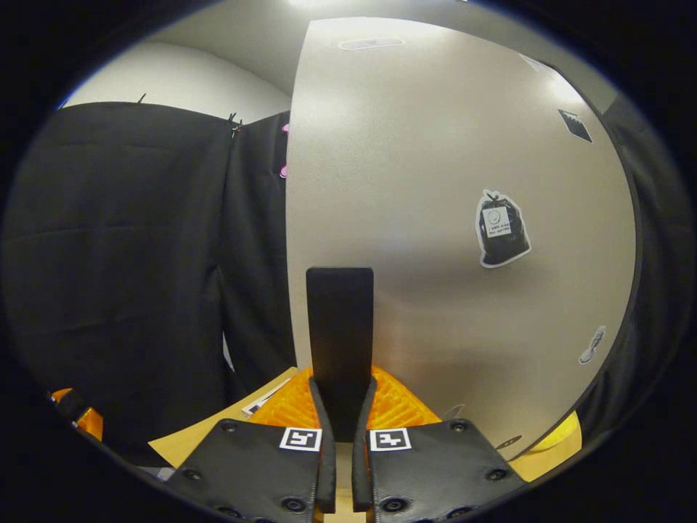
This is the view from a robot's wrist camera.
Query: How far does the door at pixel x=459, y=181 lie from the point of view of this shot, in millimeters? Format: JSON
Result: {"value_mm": 136}
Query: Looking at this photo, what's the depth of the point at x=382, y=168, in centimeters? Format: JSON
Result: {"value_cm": 15.1}
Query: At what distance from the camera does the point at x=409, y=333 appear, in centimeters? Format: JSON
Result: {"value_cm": 15.0}
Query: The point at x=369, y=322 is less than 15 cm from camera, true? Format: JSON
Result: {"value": true}
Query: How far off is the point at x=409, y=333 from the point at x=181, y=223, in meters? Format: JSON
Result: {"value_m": 0.879}
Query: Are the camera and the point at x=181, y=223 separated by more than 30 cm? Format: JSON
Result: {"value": true}
